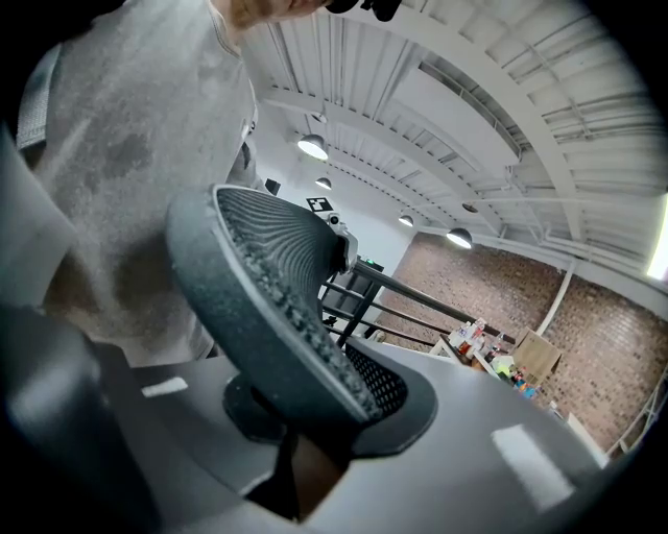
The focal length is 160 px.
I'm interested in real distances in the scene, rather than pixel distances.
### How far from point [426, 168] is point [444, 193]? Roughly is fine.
1.4 m

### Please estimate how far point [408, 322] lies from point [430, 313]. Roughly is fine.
0.9 m

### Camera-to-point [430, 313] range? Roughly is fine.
4.0 m

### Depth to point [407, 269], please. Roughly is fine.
6.0 m

